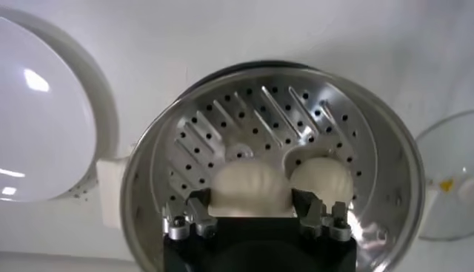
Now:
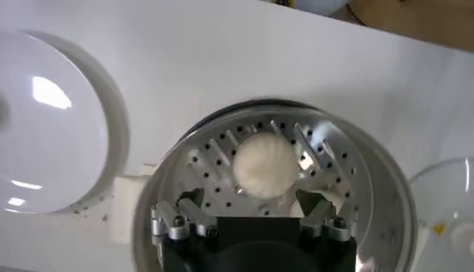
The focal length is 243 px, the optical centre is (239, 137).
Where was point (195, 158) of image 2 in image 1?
[183, 134]
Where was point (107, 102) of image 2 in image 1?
[87, 81]
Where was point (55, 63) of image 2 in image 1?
[22, 42]
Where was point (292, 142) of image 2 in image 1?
[287, 108]
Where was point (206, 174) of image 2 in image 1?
[196, 150]
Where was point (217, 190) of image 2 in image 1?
[210, 165]
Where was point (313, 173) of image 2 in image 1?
[312, 139]
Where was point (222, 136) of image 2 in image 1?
[209, 107]
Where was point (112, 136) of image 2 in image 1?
[99, 117]
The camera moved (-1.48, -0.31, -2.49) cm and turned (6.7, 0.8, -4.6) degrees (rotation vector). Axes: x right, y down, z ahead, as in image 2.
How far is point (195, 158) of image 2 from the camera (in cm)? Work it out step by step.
Same point in image 1: (183, 134)
Lens distortion: small
Without the rotation = (183, 134) rotated by (-6.7, -0.8, 4.6) degrees = (178, 158)
Parallax in x = 178 − 195 = -17 px
Pixels from centre = 178 − 239 = -61 px
Depth = (focal length × move right − pixels from centre × move ahead) / parallax = (243 × (-1.48) − (-61) × (-2.49)) / (-17) = (-359.64 − 151.89) / (-17) = -511.53 / (-17) = 30.1 cm
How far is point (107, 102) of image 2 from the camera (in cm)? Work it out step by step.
Same point in image 1: (87, 81)
Lens distortion: small
Without the rotation = (87, 81) rotated by (-6.7, -0.8, 4.6) degrees = (90, 98)
Parallax in x = 90 − 107 = -17 px
Pixels from centre = 90 − 239 = -149 px
Depth = (focal length × move right − pixels from centre × move ahead) / parallax = (243 × (-1.48) − (-149) × (-2.49)) / (-17) = (-359.64 − 371.01) / (-17) = -730.65 / (-17) = 43.0 cm
